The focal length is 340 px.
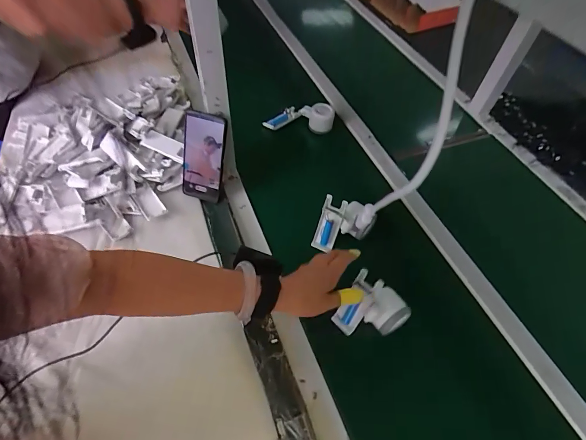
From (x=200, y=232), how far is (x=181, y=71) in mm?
302

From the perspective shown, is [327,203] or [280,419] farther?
[327,203]

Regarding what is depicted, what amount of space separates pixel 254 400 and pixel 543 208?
655mm

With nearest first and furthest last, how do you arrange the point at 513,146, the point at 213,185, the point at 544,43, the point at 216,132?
1. the point at 216,132
2. the point at 213,185
3. the point at 544,43
4. the point at 513,146

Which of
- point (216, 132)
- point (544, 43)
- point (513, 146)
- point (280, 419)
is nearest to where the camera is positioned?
point (280, 419)

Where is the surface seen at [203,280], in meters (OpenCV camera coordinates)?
(-0.106, 0.072, 0.397)

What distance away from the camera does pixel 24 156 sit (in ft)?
2.137

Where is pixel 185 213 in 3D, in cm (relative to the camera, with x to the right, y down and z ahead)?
(-21.7, -1.3, 67.9)

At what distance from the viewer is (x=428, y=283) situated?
0.678 meters

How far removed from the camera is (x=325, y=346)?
0.763 meters

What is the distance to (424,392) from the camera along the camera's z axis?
721mm

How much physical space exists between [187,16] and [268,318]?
0.470 metres

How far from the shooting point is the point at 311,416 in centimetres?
46.4

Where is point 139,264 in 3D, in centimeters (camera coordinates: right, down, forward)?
(-17.1, 5.0, 37.3)

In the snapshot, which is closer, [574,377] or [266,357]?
[266,357]

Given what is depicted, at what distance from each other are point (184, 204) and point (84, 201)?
0.565ft

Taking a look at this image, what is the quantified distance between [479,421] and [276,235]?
70.0 centimetres

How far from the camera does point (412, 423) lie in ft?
2.355

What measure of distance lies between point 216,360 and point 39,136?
586 mm

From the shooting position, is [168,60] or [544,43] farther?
[544,43]

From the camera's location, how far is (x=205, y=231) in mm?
689

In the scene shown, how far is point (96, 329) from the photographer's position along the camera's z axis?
1.493 feet

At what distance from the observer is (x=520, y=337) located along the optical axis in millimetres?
620
